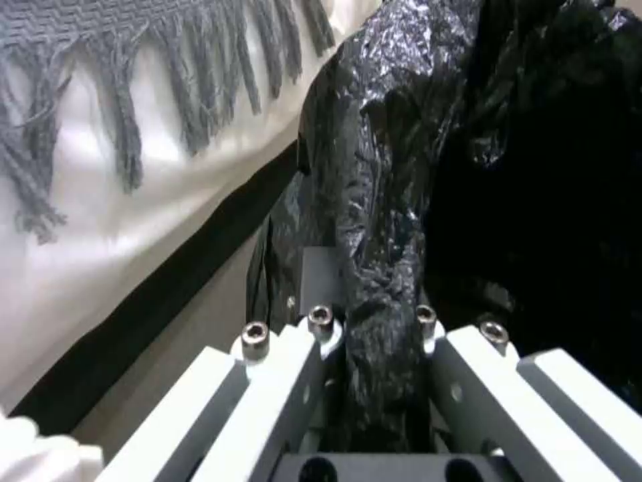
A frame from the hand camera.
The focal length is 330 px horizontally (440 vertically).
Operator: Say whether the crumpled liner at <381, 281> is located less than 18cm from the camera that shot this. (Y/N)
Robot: Y
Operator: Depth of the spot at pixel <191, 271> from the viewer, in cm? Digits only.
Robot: 38.4
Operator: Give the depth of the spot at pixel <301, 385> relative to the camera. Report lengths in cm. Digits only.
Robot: 8.0
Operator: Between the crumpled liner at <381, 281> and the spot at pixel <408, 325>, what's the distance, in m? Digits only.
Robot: 0.012
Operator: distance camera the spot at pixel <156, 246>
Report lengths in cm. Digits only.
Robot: 31.2
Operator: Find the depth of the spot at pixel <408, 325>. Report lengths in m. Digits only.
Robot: 0.091
